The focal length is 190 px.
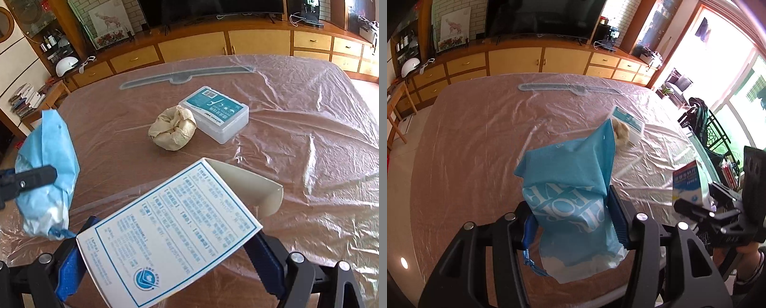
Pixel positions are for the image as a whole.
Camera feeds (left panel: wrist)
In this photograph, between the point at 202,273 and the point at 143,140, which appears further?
the point at 143,140

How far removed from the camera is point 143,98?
0.325 meters

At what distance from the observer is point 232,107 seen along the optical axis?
0.739 ft

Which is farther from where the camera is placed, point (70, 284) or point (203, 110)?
point (203, 110)

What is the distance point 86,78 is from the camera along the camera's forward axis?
1590 mm

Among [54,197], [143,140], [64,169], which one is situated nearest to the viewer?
[54,197]

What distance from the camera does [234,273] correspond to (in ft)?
0.456

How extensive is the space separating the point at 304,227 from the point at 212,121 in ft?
0.503

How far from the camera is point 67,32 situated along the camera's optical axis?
1.360m

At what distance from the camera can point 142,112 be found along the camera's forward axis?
0.298m

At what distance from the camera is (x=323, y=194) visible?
0.162 meters

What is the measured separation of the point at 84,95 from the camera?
40.8 cm

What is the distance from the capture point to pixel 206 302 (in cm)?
12.7

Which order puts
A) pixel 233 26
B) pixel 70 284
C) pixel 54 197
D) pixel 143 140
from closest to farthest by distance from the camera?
1. pixel 70 284
2. pixel 54 197
3. pixel 143 140
4. pixel 233 26

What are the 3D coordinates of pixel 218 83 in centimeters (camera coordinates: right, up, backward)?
(5.1, 11.9, -30.1)

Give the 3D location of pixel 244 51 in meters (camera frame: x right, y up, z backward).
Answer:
(0.485, 0.895, -1.419)

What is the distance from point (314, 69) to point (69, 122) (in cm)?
52.2

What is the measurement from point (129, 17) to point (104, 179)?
6.724ft

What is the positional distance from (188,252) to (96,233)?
47 millimetres

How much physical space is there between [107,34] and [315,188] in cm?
201.0

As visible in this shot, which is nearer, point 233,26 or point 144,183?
point 144,183

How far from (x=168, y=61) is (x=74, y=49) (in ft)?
3.570

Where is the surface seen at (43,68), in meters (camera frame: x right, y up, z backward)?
(-1.695, 1.089, -1.588)
